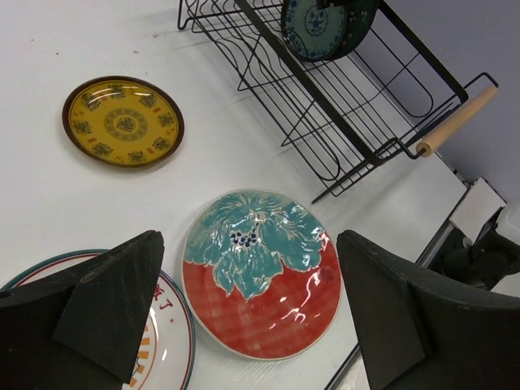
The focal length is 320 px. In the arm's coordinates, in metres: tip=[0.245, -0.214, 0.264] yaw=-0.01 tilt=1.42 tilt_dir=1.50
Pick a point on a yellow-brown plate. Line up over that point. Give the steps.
Yellow-brown plate: pixel (122, 121)
Where the gripper would land: (178, 317)
Offset right in the image: about -0.106 m
Offset up in the image: about 0.248 m
Image right, in the arm's axes = (cos(yaw), sin(yaw)) = (cos(-0.01), sin(-0.01)) = (1.000, -0.010)
Image up, in the arm's axes = (-sin(yaw), cos(yaw)) = (0.010, 1.000)
Move = offset right * image right + offset up * image up = -0.106 * (1.000, -0.010) + 0.248 * (0.010, 1.000) = (-0.104, 0.249) m
Target = tip + move = (0.245, -0.214) + (-0.104, 0.249) = (0.141, 0.035) m
Distance to move = sqrt((-0.104)^2 + 0.249^2) = 0.270 m
Lined up before moving (within 0.02 m)? 0.270 >= 0.02, so no
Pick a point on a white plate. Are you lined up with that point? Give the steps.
White plate: pixel (165, 357)
Where the gripper would land: (178, 317)
Offset right in the image: about -0.008 m
Offset up in the image: about -0.039 m
Image right, in the arm's axes = (cos(yaw), sin(yaw)) = (cos(-0.01), sin(-0.01)) = (1.000, -0.010)
Image up, in the arm's axes = (-sin(yaw), cos(yaw)) = (0.010, 1.000)
Move = offset right * image right + offset up * image up = -0.008 * (1.000, -0.010) + (-0.039) * (0.010, 1.000) = (-0.008, -0.039) m
Target = tip + move = (0.245, -0.214) + (-0.008, -0.039) = (0.237, -0.253) m
Distance to move = sqrt((-0.008)^2 + (-0.039)^2) = 0.040 m
Lined up (within 0.02 m)? 0.040 >= 0.02, so no
